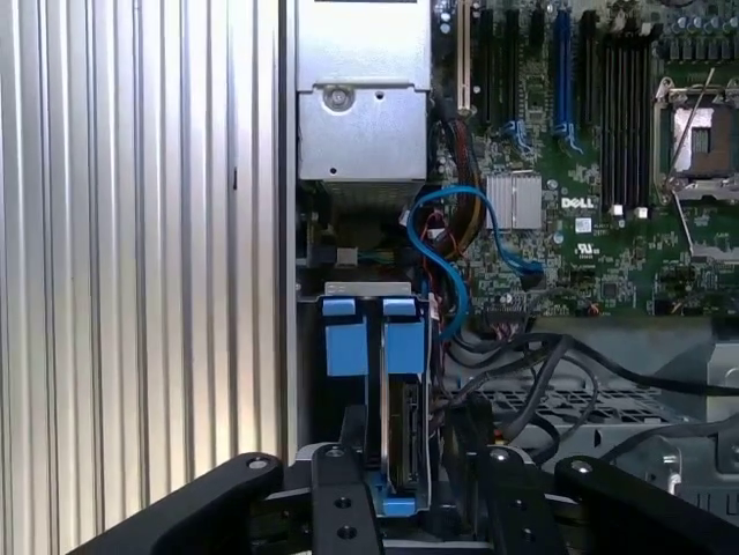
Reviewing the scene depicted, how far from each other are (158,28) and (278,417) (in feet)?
1.114

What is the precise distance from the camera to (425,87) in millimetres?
221

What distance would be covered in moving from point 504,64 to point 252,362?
317 mm

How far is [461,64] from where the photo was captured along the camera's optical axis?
1.154 feet

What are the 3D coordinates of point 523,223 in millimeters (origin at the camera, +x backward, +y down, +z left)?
(-364, -48, -123)

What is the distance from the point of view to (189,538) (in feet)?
0.281

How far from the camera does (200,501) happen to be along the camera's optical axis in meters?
0.092

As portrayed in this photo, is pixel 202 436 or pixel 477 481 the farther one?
pixel 202 436

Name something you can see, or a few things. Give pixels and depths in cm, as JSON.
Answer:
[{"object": "disk", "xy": [405, 433], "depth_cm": 24.3}]

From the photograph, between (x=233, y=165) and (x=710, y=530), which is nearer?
(x=710, y=530)

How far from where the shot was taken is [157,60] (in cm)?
37.5

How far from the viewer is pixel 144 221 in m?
0.377

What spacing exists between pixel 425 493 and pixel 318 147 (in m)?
0.186

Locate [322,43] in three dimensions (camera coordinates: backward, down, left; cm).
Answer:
(-21.9, -11.6, 2.2)

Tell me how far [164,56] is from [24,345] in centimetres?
26.8

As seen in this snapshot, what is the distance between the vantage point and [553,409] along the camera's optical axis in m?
0.326

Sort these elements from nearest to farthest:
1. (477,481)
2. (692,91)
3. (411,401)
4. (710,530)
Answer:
(710,530) < (477,481) < (411,401) < (692,91)

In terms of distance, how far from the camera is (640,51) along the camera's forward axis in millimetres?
361
